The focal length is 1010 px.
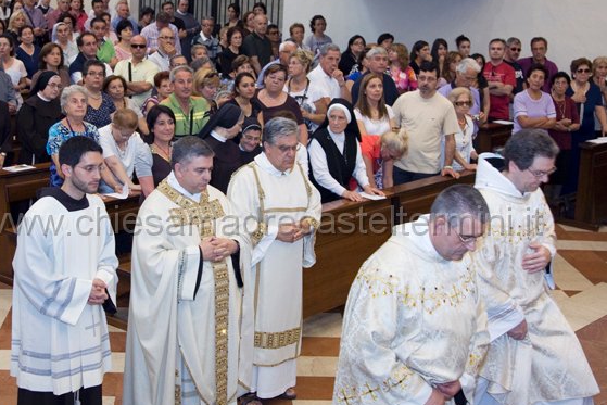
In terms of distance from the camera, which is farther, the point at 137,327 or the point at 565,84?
the point at 565,84

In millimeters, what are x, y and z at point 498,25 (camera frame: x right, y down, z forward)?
(2729, -2473, 14270)

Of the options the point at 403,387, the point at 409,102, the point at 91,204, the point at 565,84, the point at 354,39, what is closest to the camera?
the point at 403,387

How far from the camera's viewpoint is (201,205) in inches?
201

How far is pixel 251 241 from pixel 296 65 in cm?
373

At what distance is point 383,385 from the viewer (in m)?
3.80

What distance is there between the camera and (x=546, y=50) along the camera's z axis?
13.4m

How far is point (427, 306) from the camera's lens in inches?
152

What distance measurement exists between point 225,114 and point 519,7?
8608 millimetres

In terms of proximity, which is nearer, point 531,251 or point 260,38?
point 531,251

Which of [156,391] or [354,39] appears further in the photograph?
[354,39]

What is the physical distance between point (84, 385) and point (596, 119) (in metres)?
8.25

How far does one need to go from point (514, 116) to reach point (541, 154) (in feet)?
21.1

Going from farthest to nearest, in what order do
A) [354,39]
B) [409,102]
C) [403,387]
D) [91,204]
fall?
[354,39] → [409,102] → [91,204] → [403,387]

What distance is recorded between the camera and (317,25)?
573 inches

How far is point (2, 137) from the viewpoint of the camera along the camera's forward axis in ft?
27.0

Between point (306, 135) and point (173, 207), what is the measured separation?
134 inches

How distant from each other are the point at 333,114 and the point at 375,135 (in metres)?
1.12

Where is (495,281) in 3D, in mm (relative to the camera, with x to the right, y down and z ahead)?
(888, 367, 4695)

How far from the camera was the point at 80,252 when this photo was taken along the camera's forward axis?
4.64 meters

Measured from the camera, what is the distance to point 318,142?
7.16 m

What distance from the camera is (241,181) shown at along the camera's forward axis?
19.2 ft

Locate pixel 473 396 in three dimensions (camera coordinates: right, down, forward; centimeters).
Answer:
(81, 93, 482)
